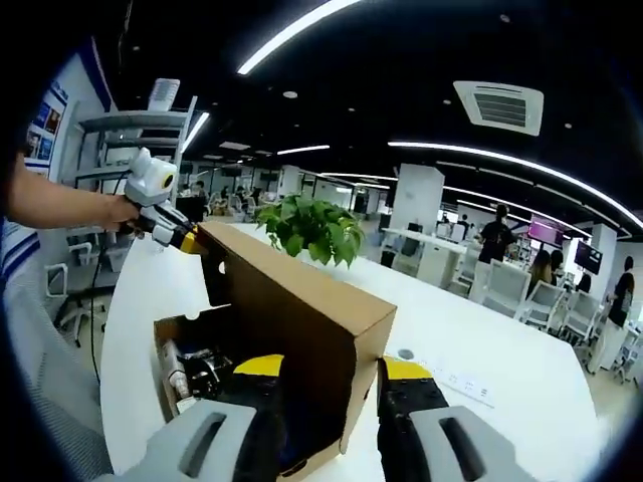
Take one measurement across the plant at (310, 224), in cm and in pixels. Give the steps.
Physical span ≈ 15.3 cm
Edges: (305, 248), (317, 200)
Span in the image = √((317 − 305)² + (248 − 200)²) = 49 px
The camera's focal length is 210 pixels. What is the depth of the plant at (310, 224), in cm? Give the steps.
Distance from the camera = focal length × physical span / span in the image = 210 × 15.3 / 49 = 65.6 cm
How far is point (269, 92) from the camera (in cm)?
240.1
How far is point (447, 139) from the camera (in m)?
2.96
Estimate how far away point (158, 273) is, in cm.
55.7
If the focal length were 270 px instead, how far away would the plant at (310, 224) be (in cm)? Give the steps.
Distance from the camera = focal length × physical span / span in the image = 270 × 15.3 / 49 = 84.3 cm
